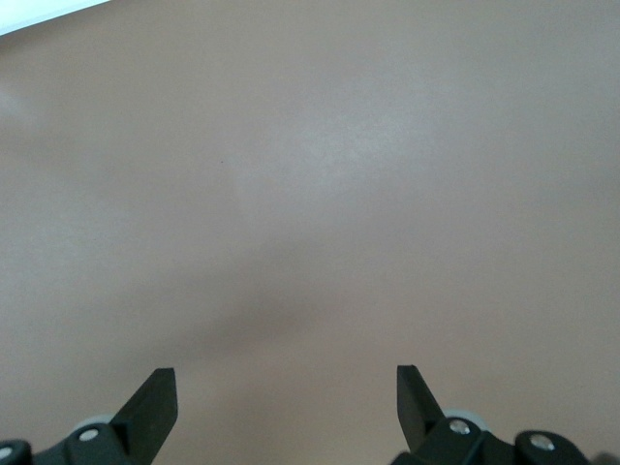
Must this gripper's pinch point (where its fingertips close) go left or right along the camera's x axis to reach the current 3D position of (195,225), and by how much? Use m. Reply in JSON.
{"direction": "left", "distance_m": 0.183}

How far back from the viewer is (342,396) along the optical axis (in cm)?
65.9

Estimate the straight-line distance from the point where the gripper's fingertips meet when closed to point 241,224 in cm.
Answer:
47.6

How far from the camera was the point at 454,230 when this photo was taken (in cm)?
63.1

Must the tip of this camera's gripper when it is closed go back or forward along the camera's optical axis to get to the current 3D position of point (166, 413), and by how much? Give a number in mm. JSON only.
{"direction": "back", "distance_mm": 20}

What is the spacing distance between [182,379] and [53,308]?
248 millimetres

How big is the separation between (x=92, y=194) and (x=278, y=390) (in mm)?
456

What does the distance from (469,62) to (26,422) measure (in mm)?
969

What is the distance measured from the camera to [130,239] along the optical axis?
2.028 feet

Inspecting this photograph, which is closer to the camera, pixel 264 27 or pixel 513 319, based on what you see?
pixel 264 27

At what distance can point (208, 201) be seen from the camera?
2.019 ft

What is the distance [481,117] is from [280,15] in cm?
36.2

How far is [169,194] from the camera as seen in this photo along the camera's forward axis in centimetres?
61.2

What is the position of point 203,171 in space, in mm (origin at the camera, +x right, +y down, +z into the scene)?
(-177, -101, 610)

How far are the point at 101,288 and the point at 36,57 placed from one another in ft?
1.240

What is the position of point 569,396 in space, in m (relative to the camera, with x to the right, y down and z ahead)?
(0.463, 0.294, 0.670)

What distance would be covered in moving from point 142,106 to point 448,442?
0.638m

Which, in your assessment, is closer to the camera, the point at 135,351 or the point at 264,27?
the point at 264,27

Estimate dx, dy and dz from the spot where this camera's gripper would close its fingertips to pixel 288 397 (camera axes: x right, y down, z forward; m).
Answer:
(-0.032, 0.228, 0.494)

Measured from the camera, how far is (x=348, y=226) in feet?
2.054

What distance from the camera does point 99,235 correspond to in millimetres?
616

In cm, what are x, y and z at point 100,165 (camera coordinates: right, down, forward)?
(-34.4, -11.2, 60.3)

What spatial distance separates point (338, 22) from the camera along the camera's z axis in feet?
1.924

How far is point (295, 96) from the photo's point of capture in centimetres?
59.9

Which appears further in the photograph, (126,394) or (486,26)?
(126,394)
